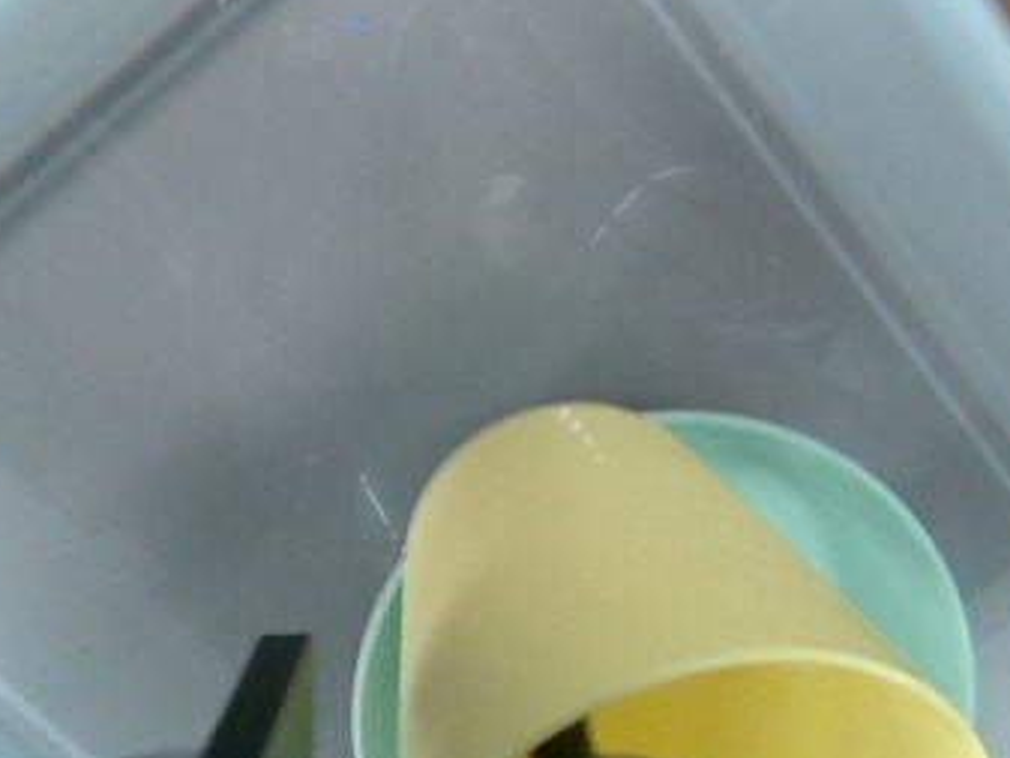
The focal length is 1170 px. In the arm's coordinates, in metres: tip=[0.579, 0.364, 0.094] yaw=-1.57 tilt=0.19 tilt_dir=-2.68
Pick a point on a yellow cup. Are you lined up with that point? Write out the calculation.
Yellow cup: at (594, 582)
Where the gripper would land: (416, 703)
Error right in the picture ≈ 0.025 m
Error up in the picture ≈ 0.018 m
Picture right, in the arm's axes = (cos(yaw), sin(yaw)) = (cos(-1.57), sin(-1.57)) = (0.001, -1.000)
Picture up, in the arm's axes = (-sin(yaw), cos(yaw)) = (1.000, 0.001)
Move = error right × picture right + error up × picture up = 0.025 × (0.001, -1.000) + 0.018 × (1.000, 0.001) = (0.018, -0.025) m
Goal = tip + move = (0.579, 0.364) + (0.018, -0.025) = (0.597, 0.339) m
Distance to move = √(0.018² + (-0.025)²) = 0.031 m
Lined up (within 0.02 m)? 0.031 ≥ 0.02, so no
